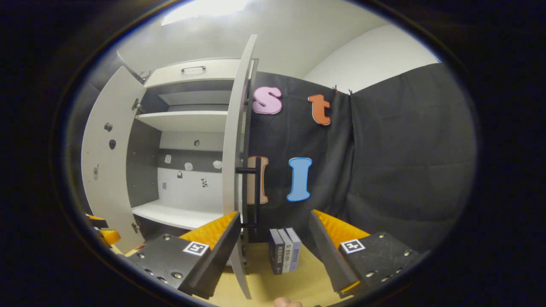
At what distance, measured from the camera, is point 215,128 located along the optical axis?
0.601 meters

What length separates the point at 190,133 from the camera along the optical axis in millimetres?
640

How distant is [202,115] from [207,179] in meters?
0.388

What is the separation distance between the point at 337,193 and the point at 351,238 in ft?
2.883

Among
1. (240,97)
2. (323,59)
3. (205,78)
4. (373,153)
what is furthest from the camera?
(323,59)

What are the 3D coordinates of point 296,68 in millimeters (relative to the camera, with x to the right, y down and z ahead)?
(341, -1465, 1599)

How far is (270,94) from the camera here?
81.2cm

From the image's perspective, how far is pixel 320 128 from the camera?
0.872m

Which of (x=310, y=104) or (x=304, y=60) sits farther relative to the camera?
(x=304, y=60)

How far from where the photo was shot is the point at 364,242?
0.061 metres

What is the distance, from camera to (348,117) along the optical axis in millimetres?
891

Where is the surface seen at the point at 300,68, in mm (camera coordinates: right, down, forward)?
(404, -1467, 1593)

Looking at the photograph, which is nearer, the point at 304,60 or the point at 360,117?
the point at 360,117

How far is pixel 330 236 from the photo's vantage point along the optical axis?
3.46 inches

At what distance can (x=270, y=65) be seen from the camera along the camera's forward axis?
153.9 cm

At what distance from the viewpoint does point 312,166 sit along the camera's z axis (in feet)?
2.762

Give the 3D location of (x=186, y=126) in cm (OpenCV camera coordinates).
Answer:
(-41.7, -16.2, 54.9)

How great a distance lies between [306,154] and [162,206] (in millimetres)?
923

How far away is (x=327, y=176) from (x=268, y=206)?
0.440 metres

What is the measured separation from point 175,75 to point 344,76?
1.419m

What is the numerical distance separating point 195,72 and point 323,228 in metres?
0.676

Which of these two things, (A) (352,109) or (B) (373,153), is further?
(A) (352,109)

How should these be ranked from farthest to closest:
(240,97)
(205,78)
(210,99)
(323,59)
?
1. (323,59)
2. (210,99)
3. (205,78)
4. (240,97)
